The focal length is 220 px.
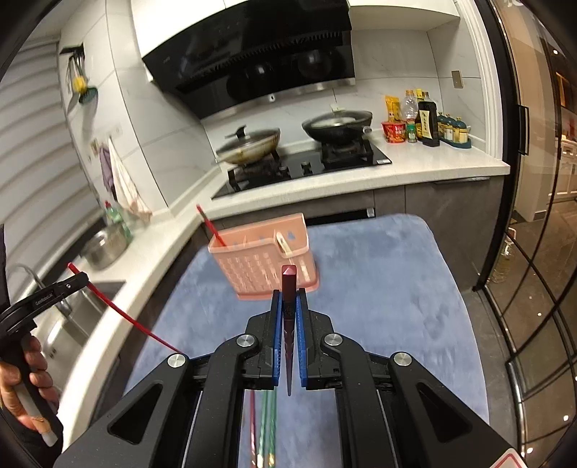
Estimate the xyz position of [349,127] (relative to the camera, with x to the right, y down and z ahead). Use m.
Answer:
(0.227, -0.438, 0.755)

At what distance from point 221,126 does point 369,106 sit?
86.0cm

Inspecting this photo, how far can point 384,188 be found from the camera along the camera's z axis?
71.0 centimetres

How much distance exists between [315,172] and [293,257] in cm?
53.0

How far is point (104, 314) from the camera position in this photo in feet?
1.488

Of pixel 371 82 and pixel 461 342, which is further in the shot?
pixel 371 82

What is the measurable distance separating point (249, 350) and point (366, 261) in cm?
44.1

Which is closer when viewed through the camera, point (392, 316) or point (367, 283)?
point (392, 316)

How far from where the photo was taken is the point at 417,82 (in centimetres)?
86.1

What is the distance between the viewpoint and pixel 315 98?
1.024 m

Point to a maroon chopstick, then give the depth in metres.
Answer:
[289, 284], 0.101 metres

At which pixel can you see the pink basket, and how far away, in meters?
(263, 263), 0.408 meters

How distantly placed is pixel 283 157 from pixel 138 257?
876 mm

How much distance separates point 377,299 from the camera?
386 mm

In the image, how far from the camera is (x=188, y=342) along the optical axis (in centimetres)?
41.2

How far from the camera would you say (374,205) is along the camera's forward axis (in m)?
0.756

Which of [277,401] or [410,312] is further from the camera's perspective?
[410,312]

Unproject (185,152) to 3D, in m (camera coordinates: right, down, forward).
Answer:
(-0.539, -0.457, 0.992)

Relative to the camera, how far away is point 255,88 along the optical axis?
929 millimetres
